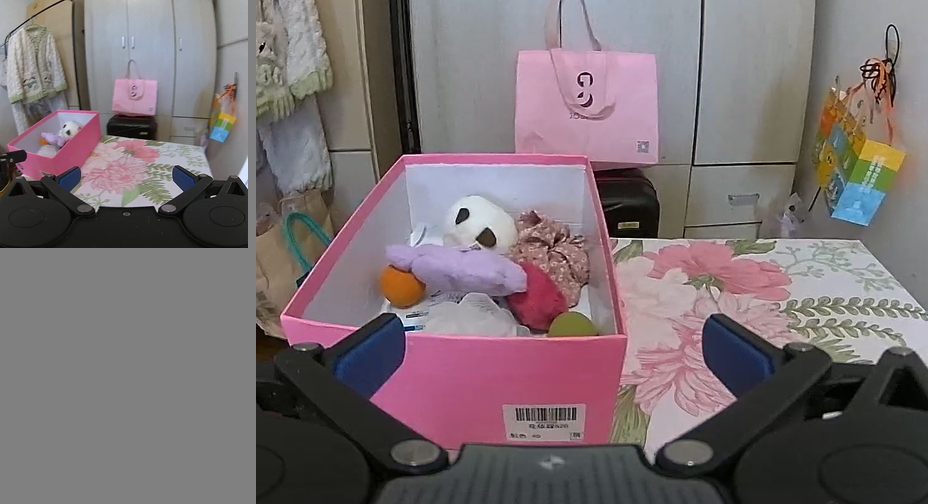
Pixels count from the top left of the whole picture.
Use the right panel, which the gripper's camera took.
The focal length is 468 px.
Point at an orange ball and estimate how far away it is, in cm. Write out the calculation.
Location: (400, 286)
Endpoints: (383, 270), (417, 303)
Size in pixels = sqrt((417 - 383)^2 + (303 - 270)^2) = 47 px
Physical size: about 4.1 cm
Distance = focal length * physical size / size in pixels = 468 * 4.1 / 47 = 40.8 cm
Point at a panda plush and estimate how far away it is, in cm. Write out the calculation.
Location: (478, 221)
Endpoints: (446, 218), (516, 228)
Size in pixels = sqrt((516 - 446)^2 + (228 - 218)^2) = 71 px
Physical size: about 7.0 cm
Distance = focal length * physical size / size in pixels = 468 * 7.0 / 71 = 46.1 cm
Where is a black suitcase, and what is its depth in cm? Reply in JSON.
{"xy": [628, 205], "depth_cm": 98.5}
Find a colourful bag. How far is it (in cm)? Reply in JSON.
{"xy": [861, 175], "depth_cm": 77.8}
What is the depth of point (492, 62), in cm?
105.5
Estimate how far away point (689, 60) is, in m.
1.077
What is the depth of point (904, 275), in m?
0.743
